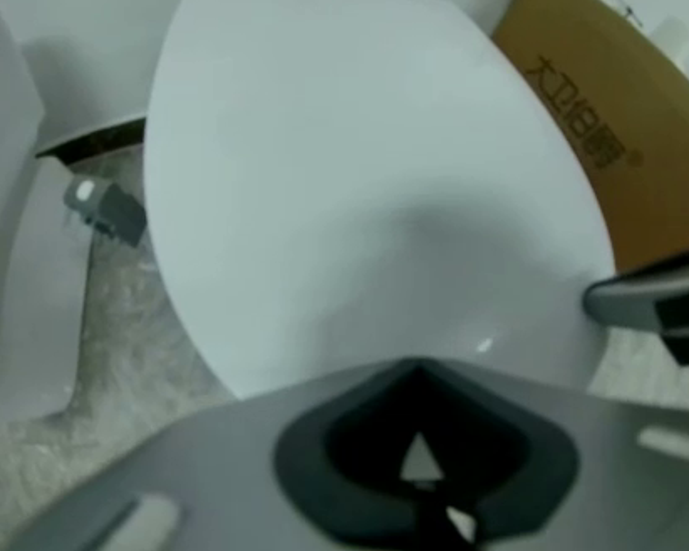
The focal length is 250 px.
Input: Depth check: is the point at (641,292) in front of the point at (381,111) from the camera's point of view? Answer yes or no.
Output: yes
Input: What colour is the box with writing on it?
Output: The box is brown.
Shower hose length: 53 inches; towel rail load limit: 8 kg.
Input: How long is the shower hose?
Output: The shower hose is 53 inches long.
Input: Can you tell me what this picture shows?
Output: A close view from above of a smooth white toilet lid, with a brown box with printed characters to the right, a grey floor beneath and parts of a gripper at the edges.
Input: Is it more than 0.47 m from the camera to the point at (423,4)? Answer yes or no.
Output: no
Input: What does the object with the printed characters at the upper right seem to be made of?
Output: Cardboard
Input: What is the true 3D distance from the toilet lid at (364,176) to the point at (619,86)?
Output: 0.590 m
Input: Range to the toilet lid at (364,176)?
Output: 0.141 m
